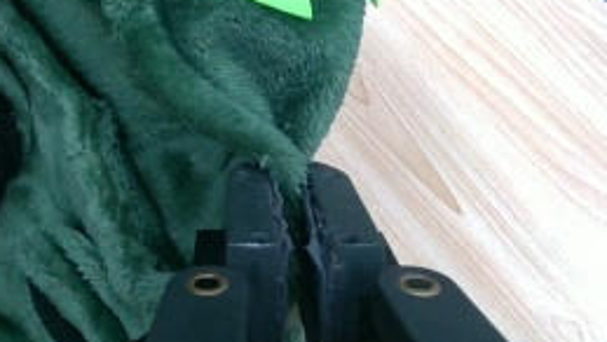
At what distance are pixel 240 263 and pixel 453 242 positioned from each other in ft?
0.645

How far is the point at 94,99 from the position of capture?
0.416 ft

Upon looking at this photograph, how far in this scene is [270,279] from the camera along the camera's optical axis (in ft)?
0.251

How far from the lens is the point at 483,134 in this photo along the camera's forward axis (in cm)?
28.2

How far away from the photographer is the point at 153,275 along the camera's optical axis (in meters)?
0.120

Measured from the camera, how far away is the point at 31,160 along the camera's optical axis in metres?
0.141

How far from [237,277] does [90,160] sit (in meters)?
0.066

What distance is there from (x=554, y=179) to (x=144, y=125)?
0.233m

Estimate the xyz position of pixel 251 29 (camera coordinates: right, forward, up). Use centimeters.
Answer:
(-0.9, 9.0, 2.5)

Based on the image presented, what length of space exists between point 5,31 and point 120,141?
3.9 centimetres

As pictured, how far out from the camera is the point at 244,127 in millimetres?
91

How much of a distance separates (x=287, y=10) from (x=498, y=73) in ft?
0.788

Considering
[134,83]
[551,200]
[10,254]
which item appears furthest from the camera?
[551,200]

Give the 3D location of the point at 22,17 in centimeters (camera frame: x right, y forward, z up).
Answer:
(-7.2, 12.3, 4.0)

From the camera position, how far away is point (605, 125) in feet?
1.006

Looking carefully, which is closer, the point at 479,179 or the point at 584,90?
the point at 479,179

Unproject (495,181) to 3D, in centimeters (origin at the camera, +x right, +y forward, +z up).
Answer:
(9.6, 27.3, -0.5)

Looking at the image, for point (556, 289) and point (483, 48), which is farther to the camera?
point (483, 48)

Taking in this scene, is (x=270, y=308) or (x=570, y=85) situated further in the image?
(x=570, y=85)

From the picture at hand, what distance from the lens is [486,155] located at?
10.93 inches

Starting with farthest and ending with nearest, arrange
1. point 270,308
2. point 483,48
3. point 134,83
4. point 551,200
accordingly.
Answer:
point 483,48 > point 551,200 > point 134,83 > point 270,308

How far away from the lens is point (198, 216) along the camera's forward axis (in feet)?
0.408
